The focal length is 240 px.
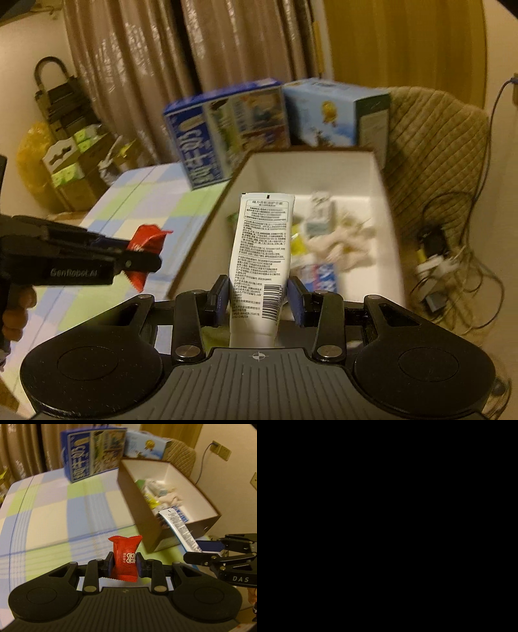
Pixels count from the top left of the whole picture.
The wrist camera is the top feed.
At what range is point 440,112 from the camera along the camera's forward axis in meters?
0.470

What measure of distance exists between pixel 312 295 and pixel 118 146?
1489mm

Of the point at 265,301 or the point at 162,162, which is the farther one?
the point at 162,162

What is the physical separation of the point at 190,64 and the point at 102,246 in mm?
1582

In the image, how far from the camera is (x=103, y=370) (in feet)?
0.138

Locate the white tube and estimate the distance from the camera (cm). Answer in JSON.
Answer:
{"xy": [263, 246], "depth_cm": 15.8}

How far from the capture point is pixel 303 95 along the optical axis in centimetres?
49.8

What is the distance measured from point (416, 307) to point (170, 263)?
664 millimetres

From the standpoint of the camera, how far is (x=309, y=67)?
1161 mm

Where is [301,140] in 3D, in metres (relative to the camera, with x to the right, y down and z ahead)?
(0.111, -0.219, 0.600)

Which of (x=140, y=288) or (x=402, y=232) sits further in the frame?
(x=402, y=232)

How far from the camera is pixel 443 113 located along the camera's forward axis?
47.0cm

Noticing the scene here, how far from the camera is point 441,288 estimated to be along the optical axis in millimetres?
541

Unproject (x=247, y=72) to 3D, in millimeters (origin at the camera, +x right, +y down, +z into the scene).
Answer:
(-71, -926, 1274)

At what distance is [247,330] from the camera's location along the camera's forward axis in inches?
5.20

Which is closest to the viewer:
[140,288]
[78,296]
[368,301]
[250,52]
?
[368,301]

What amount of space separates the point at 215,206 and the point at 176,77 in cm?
141.8

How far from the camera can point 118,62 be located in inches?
49.67
